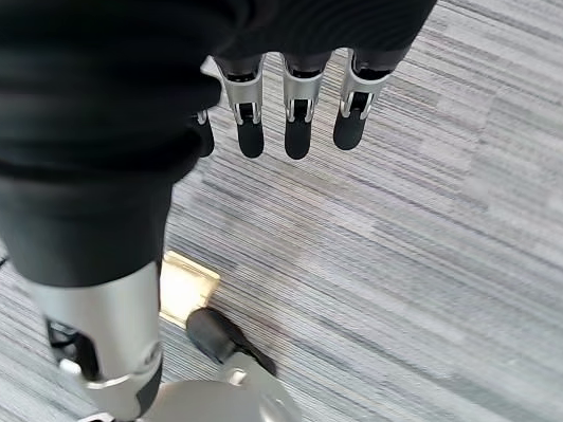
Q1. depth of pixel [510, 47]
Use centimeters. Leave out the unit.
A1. 65.3

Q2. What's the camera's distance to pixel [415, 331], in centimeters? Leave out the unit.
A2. 56.4

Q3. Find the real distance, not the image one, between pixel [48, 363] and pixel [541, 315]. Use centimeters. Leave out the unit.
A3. 84.0

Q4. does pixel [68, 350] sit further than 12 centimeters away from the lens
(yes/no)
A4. No

